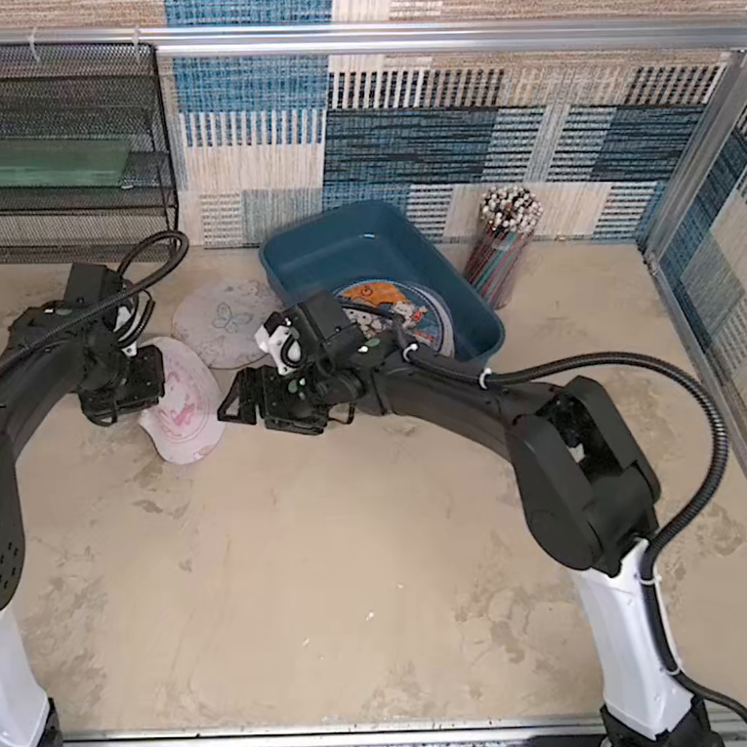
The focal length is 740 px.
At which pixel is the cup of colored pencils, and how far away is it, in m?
(510, 213), 1.024 m
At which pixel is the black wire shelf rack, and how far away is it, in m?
(35, 158), 0.992 m
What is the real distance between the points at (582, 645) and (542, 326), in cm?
47.0
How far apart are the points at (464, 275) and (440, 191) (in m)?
0.156
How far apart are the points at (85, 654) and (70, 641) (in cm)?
2.5
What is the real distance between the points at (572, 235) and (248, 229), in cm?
55.5
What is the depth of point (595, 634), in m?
0.640
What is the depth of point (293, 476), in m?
0.972
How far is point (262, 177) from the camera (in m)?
1.165
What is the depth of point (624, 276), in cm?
120.8
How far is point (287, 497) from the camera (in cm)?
95.4
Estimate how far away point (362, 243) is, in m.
1.224
